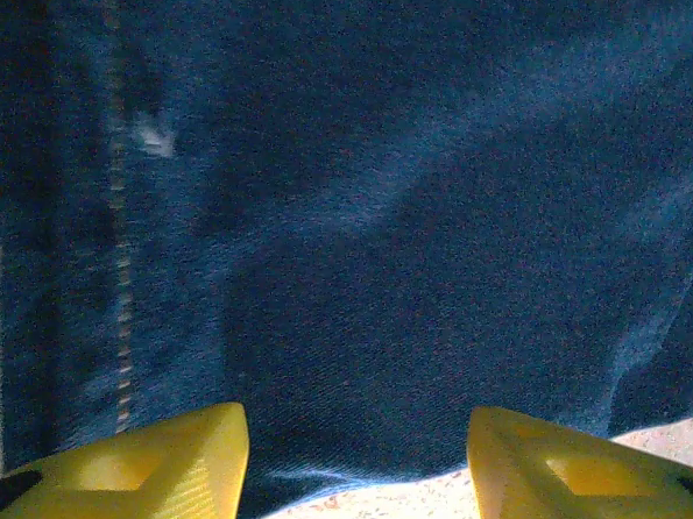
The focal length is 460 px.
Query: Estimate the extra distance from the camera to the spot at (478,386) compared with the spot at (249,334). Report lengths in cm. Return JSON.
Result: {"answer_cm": 2.9}
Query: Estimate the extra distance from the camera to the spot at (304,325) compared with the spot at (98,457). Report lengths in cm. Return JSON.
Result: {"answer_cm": 6.1}
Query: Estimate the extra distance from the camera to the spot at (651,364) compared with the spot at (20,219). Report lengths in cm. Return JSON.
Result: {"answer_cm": 8.8}
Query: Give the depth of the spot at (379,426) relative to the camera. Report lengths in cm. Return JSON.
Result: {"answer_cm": 14.2}
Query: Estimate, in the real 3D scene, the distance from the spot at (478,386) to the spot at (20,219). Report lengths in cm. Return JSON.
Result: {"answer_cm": 14.0}
